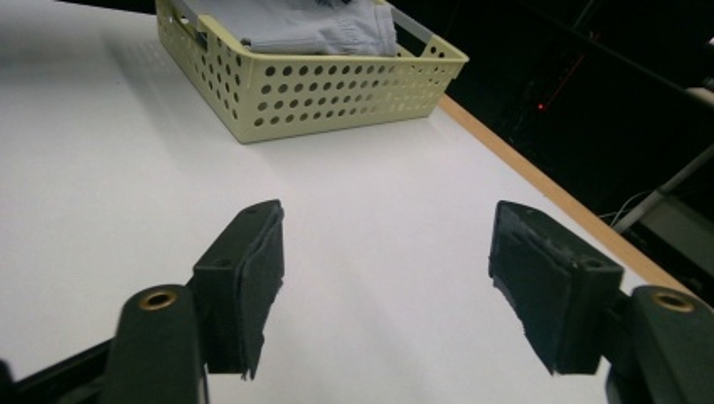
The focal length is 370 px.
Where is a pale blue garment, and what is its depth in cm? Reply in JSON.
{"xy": [298, 27], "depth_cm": 31.1}
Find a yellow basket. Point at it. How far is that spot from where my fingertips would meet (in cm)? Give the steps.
Where the fingertips would meet: at (385, 223), depth ≈ 11.2 cm
Yellow basket: at (278, 96), depth ≈ 29.5 cm
Forward = object depth − fingertip depth = 29.5 − 11.2 = 18.3 cm
Right of the fingertips ≈ -7.1 cm
Down from the fingertips ≈ -9.1 cm
Straight-line distance = √(forward² + right² + down²) = √(18.3² + (-7.1)² + (-9.1)²) = 21.6 cm
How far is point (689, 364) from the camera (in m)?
0.050
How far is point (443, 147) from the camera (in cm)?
42.9
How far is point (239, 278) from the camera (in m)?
0.068
